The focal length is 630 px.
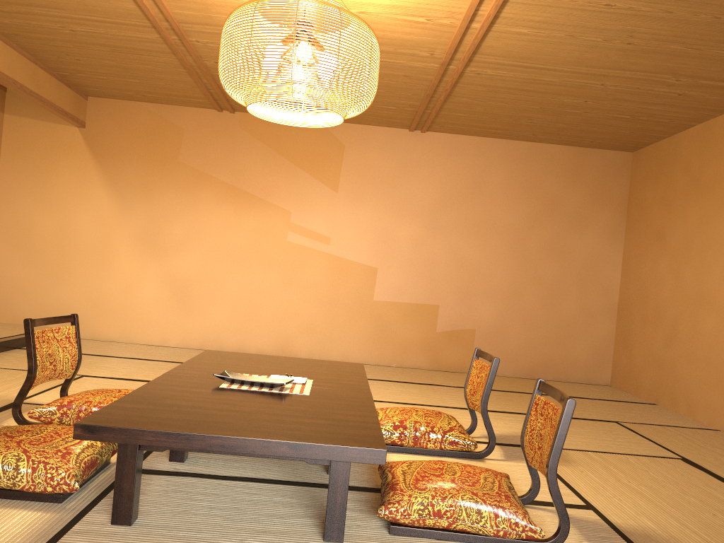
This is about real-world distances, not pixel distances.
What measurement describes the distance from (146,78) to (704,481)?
17.2 ft

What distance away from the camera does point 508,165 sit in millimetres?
6632

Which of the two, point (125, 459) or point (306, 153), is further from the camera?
point (306, 153)

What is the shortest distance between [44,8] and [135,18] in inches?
23.7

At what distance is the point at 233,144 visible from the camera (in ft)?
21.4

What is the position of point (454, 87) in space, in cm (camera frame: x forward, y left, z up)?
(505, -75, 159)

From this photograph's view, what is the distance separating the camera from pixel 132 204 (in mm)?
6495

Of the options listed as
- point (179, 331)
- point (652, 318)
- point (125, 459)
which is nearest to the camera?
point (125, 459)

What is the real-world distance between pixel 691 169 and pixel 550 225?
1506mm

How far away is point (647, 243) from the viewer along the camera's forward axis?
242 inches

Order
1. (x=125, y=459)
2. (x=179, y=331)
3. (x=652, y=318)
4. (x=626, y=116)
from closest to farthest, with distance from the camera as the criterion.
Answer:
(x=125, y=459) < (x=626, y=116) < (x=652, y=318) < (x=179, y=331)

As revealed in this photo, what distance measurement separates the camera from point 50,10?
424cm

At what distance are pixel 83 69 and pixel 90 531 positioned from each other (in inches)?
185

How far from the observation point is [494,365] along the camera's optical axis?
3.32 m

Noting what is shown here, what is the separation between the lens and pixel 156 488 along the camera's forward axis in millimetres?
2465

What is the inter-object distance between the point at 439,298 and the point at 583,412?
6.84 ft

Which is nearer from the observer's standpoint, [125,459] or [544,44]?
[125,459]

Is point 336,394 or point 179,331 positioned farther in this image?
point 179,331

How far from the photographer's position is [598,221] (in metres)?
6.67

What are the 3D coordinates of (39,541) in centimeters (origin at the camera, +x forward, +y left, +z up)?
(193, 99, -79)

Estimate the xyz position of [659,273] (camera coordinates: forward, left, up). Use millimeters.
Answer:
(5887, -2792, 94)

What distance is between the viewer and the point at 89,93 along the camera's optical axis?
635cm

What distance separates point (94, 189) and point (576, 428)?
516 centimetres
